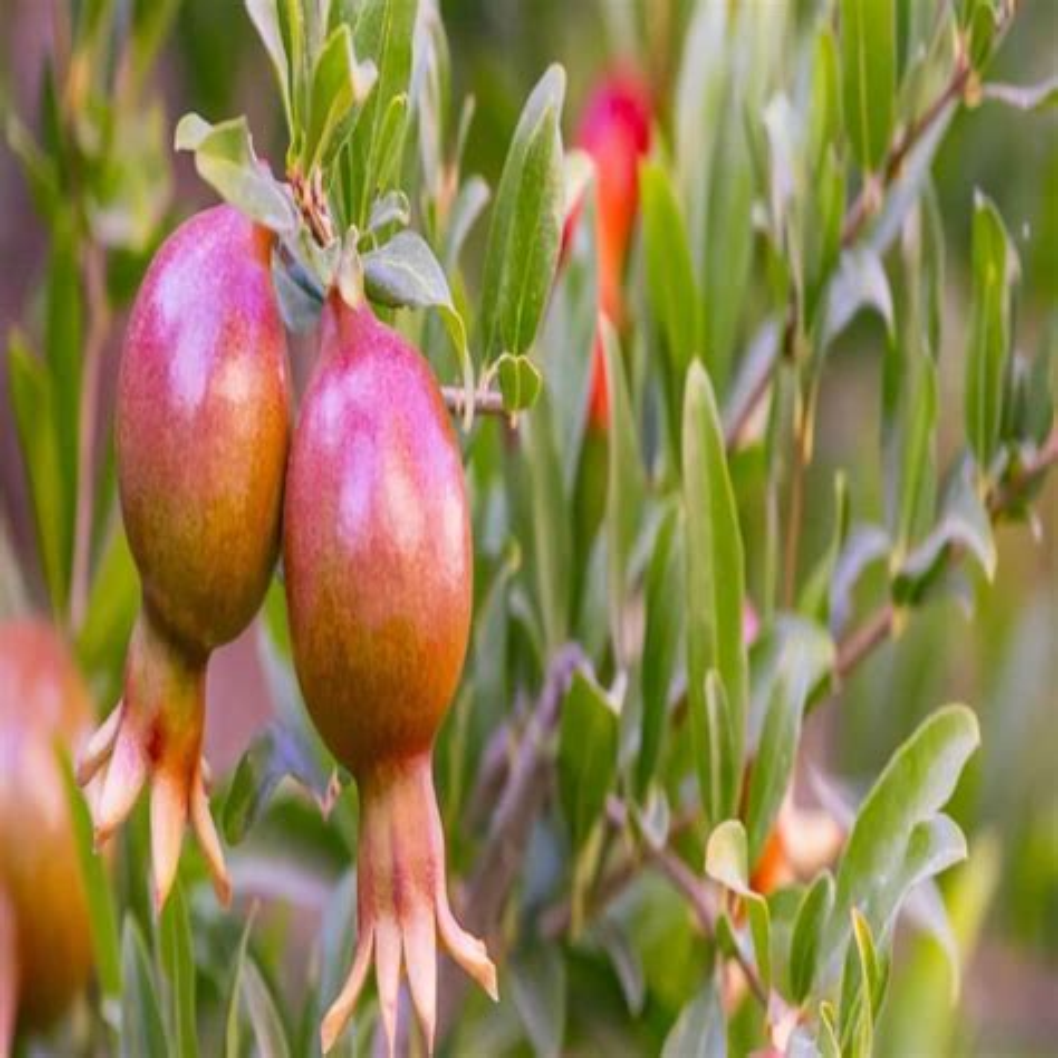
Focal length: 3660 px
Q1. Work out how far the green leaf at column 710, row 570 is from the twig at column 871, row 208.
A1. 6.4 cm

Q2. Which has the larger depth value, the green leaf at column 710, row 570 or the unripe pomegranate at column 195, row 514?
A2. the green leaf

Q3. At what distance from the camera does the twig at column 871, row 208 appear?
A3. 48.0 cm

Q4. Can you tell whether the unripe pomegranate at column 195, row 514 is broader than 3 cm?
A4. nope

